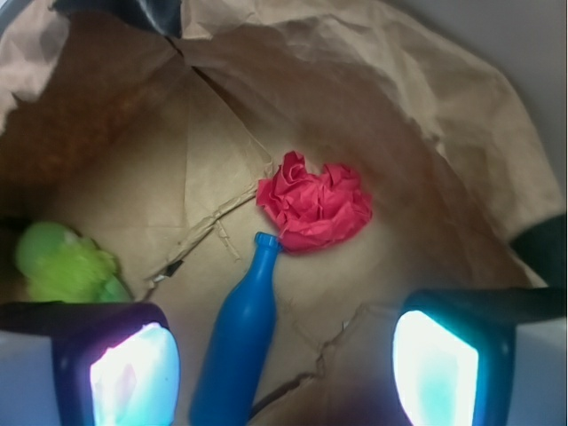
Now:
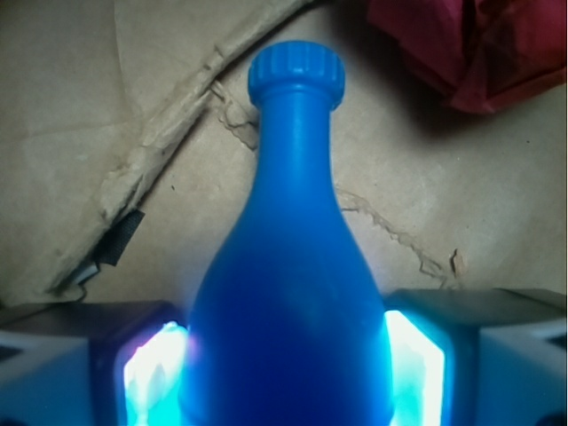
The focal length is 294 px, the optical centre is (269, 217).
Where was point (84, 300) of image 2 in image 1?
[158, 287]
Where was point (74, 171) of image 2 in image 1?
[162, 242]
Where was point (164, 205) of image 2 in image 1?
[191, 260]
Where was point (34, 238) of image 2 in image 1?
[145, 262]
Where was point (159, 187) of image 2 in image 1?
[190, 253]
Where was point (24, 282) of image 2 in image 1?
[138, 277]
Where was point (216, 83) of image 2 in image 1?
[217, 221]
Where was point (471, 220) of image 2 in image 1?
[302, 289]
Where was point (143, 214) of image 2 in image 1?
[183, 261]
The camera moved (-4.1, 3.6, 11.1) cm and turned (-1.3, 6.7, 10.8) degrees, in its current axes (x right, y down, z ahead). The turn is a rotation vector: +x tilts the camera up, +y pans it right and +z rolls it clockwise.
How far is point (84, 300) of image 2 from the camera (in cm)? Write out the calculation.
In image 1: (158, 287)
Lens distortion: too large to triangulate
Depth ≈ 6.2 cm
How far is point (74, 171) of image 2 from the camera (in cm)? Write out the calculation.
In image 1: (162, 242)
Lens distortion: too large to triangulate
Depth ≈ 6.2 cm
